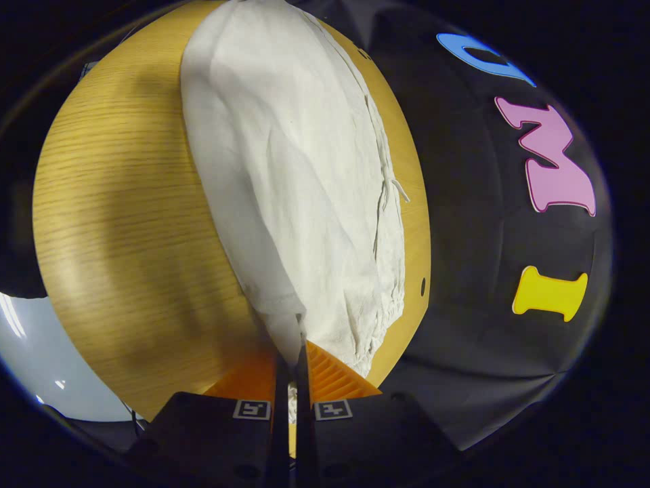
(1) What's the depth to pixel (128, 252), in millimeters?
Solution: Close to 73 mm.
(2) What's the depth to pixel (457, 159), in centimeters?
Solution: Looks like 57.0 cm.
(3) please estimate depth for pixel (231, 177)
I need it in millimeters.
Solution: Pixel (231, 177) sits about 112 mm away.
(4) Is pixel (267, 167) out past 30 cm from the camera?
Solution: No
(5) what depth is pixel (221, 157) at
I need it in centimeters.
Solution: It's 10.7 cm away.
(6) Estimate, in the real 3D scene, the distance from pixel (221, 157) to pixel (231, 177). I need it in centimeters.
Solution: Straight line: 1.5 cm.
